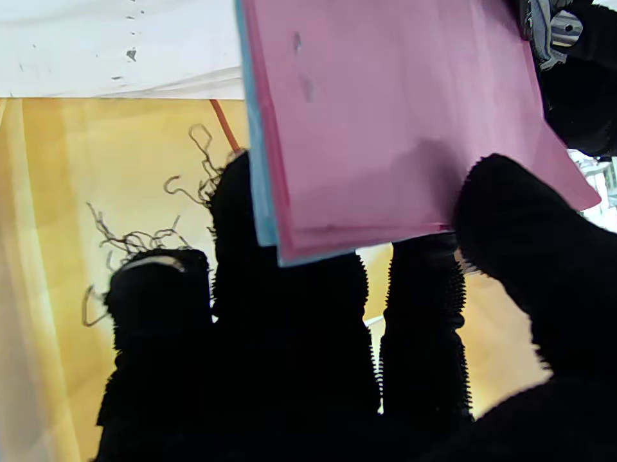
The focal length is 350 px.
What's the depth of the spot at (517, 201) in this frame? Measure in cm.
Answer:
7.1 centimetres
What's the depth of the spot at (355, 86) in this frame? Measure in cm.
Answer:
9.1 centimetres
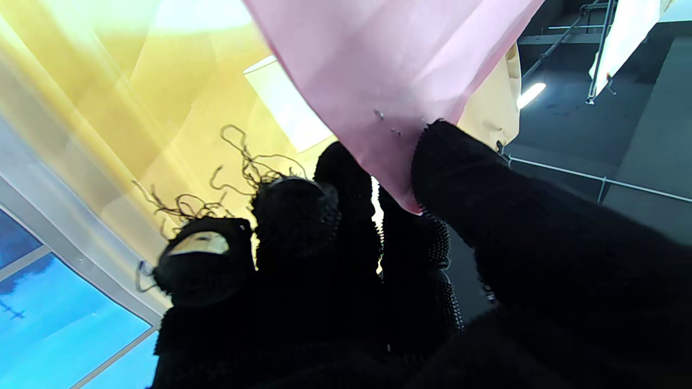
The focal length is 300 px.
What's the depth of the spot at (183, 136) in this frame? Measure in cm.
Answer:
42.1 centimetres
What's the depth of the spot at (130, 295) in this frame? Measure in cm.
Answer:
45.1 centimetres
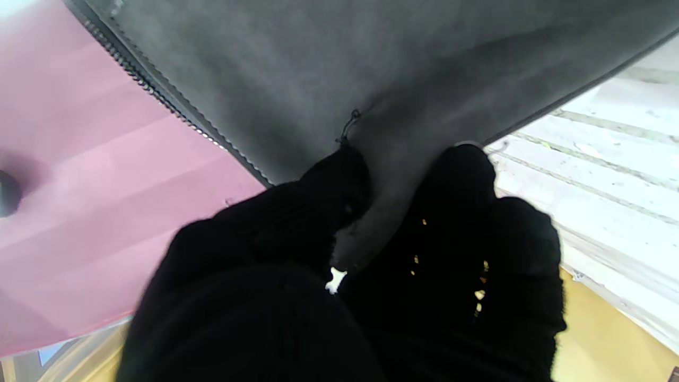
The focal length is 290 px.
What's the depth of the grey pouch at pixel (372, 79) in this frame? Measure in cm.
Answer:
12.4 centimetres
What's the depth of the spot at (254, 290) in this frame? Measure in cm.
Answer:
5.6 centimetres
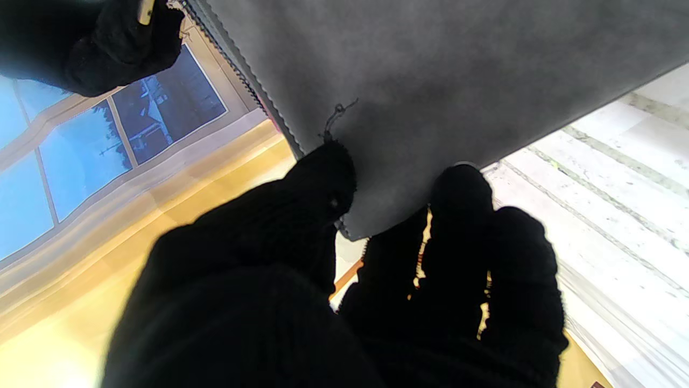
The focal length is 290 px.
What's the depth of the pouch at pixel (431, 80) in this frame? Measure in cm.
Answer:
11.8 centimetres
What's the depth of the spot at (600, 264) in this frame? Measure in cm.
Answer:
27.5 centimetres
